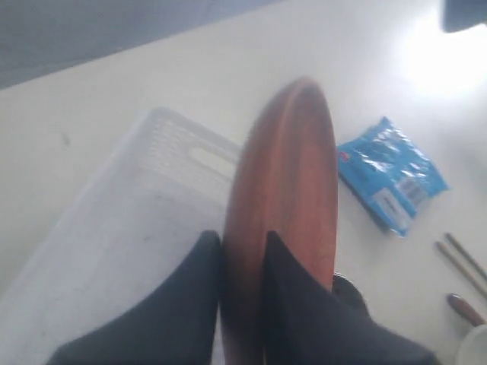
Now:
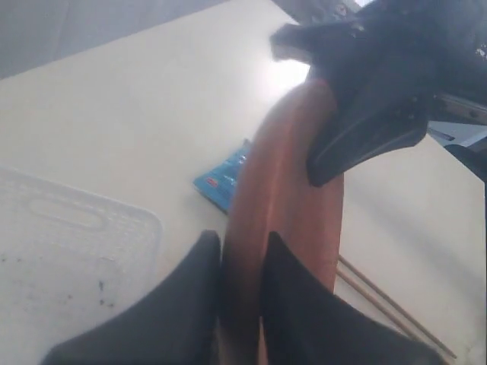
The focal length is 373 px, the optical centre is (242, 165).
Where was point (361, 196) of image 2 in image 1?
out of view
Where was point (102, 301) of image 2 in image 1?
hidden
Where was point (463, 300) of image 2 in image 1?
out of view
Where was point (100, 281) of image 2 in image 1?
hidden
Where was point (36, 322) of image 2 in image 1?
[176, 256]
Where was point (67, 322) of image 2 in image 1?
hidden
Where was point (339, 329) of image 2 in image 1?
on the gripper
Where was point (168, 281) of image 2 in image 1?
on the gripper
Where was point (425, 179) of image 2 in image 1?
out of view
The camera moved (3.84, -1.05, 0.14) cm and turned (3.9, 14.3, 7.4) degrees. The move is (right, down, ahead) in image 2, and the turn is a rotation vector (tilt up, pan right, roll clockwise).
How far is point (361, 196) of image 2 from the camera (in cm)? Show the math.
In image 1: out of view, so can't triangulate
Depth ≈ 61.8 cm
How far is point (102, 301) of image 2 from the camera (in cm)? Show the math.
In image 1: hidden, so can't triangulate
Depth ≈ 33.4 cm
